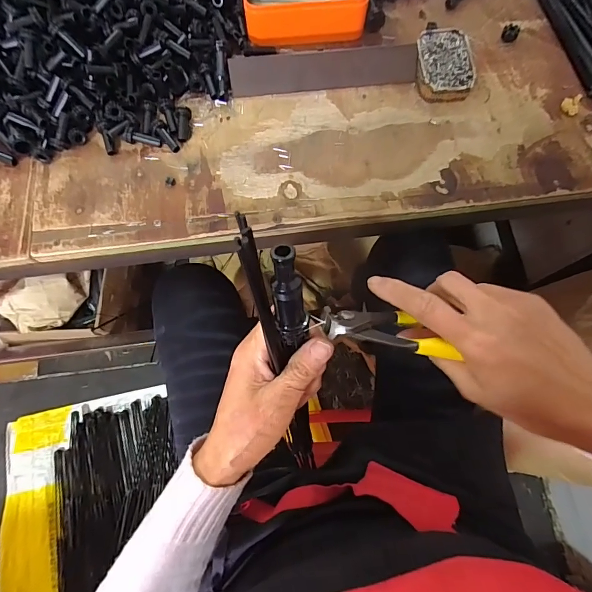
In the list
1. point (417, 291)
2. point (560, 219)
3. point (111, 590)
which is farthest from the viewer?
point (560, 219)

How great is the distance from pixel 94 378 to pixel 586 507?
1267mm

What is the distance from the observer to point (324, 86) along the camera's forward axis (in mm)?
437

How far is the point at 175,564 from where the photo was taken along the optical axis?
27.1cm

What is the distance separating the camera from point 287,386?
248 mm

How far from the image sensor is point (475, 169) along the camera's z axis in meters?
0.407

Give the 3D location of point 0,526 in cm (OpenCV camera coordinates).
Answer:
(-74.5, 58.3, 92.9)

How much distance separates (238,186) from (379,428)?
0.334 m

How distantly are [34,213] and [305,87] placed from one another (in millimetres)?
333

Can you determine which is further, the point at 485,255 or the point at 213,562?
the point at 485,255

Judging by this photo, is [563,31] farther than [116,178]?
Yes

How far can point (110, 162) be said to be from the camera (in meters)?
0.412

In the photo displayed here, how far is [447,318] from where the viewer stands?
9.18 inches

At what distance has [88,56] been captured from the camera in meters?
0.392

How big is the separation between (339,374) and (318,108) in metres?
0.777

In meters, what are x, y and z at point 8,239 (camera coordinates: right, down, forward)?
(-0.300, -0.059, 0.385)

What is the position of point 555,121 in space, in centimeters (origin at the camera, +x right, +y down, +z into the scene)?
(29.3, -19.7, 41.6)

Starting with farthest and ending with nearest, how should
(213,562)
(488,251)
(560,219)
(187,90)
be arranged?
1. (488,251)
2. (560,219)
3. (187,90)
4. (213,562)

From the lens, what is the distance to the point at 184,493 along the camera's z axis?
26.3cm

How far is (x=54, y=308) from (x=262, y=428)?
0.793 metres

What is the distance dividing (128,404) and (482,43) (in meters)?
1.098

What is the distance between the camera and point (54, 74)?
39.4 centimetres

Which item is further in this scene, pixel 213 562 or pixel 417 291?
pixel 213 562
